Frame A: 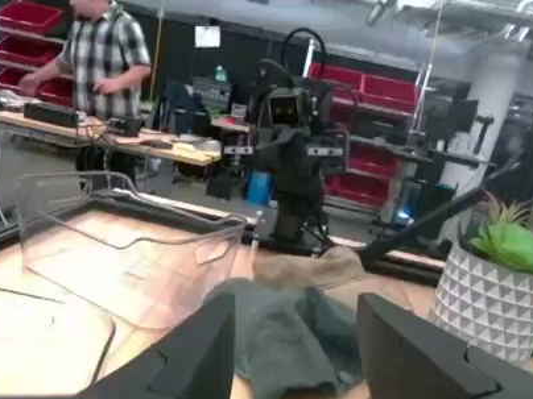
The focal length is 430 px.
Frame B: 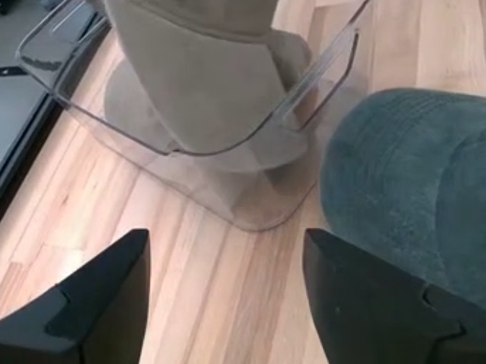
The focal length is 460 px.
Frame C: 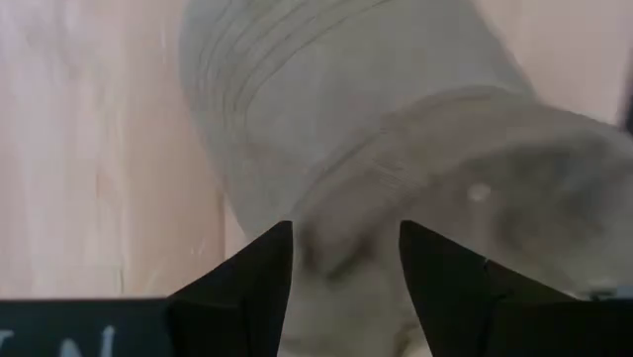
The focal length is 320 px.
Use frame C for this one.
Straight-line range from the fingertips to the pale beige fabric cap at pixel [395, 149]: 6 cm.
